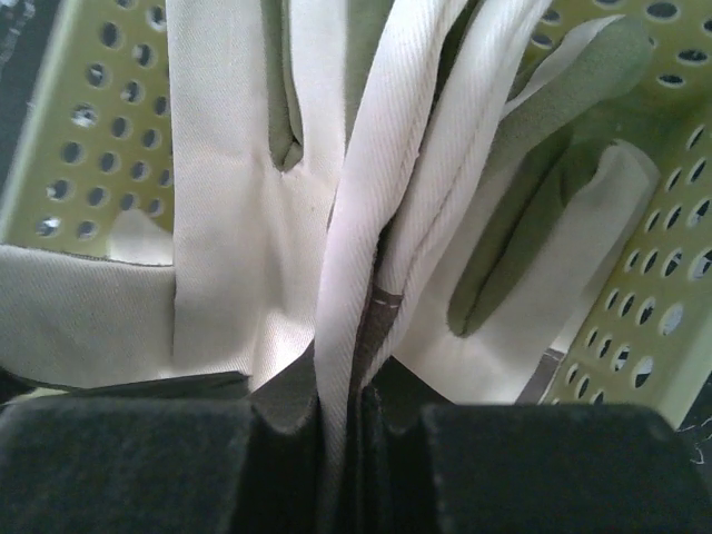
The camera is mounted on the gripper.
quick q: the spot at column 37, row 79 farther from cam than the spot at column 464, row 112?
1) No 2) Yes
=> 2
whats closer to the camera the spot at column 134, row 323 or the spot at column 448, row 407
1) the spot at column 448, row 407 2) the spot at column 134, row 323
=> 1
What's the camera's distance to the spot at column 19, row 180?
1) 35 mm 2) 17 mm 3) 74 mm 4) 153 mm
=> 4
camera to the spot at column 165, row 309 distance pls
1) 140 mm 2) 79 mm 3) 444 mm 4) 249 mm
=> 1
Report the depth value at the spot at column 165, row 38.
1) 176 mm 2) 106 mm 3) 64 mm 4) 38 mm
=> 1
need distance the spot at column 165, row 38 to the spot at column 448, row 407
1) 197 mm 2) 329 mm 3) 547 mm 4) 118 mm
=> 1
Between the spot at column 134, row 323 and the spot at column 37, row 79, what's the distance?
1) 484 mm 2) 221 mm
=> 2
